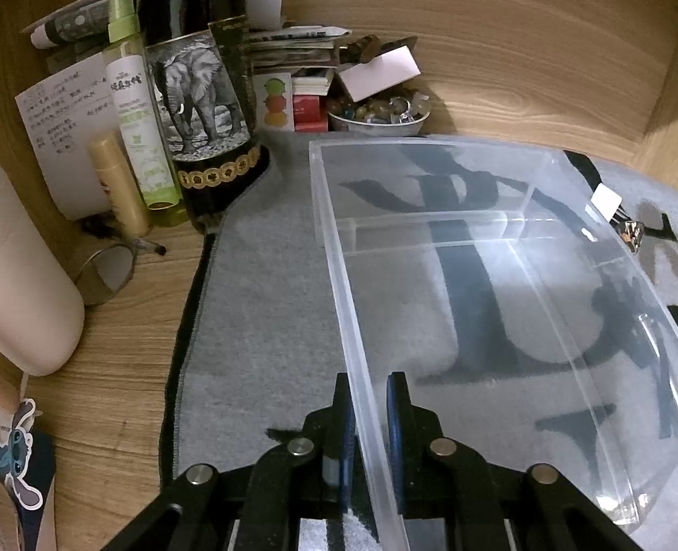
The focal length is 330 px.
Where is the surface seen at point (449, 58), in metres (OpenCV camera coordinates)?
(0.123, -0.261, 0.315)

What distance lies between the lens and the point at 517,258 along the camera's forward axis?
220 mm

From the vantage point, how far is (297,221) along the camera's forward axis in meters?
0.241

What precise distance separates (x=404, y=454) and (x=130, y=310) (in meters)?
0.223

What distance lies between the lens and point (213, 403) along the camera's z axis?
158 millimetres

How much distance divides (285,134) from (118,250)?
184 millimetres

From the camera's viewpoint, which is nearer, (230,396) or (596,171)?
(230,396)

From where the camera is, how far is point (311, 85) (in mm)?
248

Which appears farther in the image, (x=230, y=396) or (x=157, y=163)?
(x=157, y=163)

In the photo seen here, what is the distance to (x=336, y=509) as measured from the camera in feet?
0.205

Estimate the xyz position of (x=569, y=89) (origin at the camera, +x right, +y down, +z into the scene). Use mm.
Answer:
(309, -269, 321)

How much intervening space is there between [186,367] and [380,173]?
0.161 m

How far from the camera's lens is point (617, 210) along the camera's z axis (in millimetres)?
244

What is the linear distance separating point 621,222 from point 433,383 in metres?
0.269

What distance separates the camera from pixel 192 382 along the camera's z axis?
16.6 centimetres

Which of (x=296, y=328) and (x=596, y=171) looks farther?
(x=596, y=171)

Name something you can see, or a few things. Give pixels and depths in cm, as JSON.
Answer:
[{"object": "wooden desk", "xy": [119, 339], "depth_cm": 19.6}]

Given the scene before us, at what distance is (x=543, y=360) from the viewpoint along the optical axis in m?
0.168
